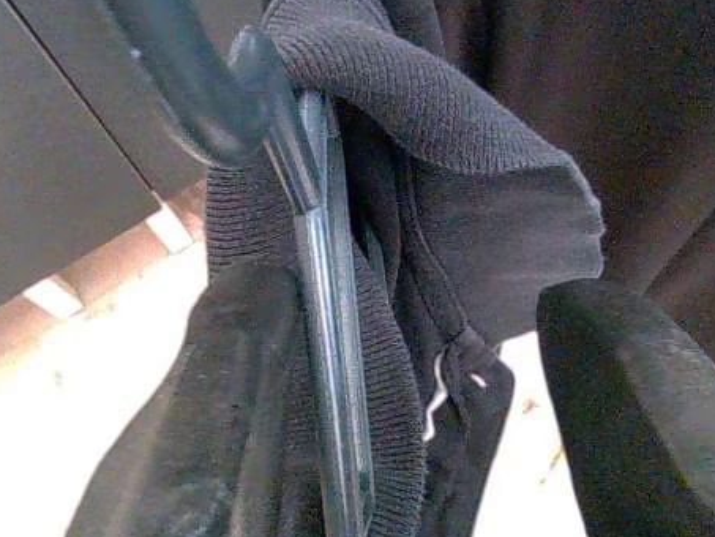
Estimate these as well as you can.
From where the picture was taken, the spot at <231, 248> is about 112 millimetres away.
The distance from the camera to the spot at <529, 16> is 286 millimetres.
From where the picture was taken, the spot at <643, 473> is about 64 millimetres away.
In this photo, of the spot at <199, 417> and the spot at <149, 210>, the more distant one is the spot at <149, 210>.
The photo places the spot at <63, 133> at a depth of 639 millimetres.
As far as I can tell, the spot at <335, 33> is 94 millimetres from the camera.
